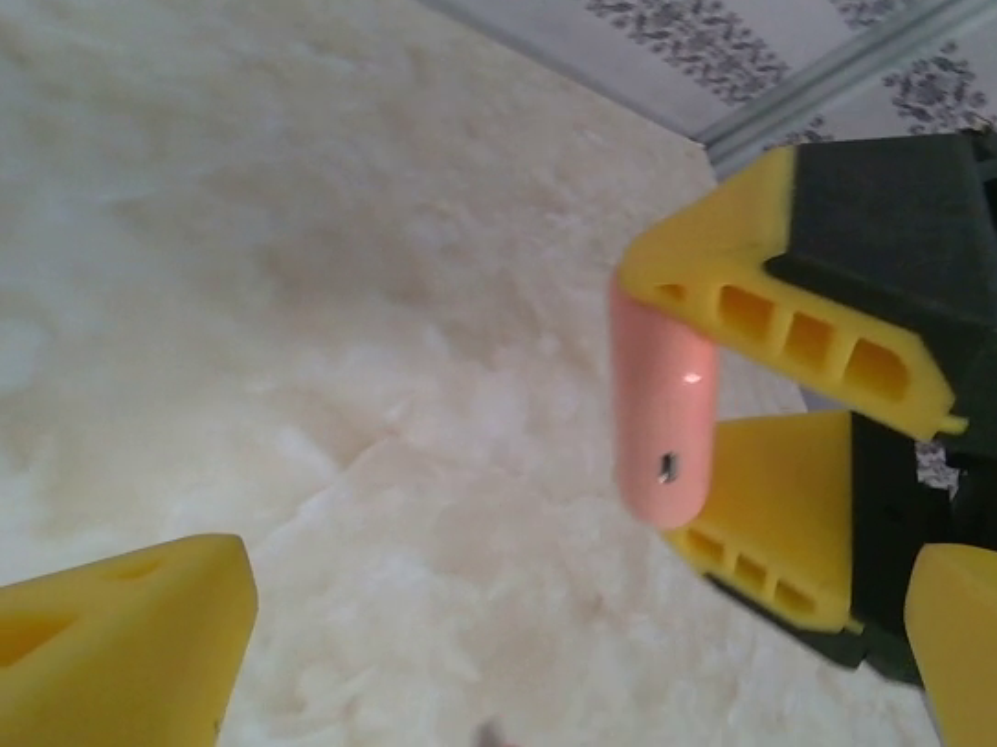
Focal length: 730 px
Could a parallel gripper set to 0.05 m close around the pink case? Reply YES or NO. YES
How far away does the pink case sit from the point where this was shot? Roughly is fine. Somewhere near 0.14 m.
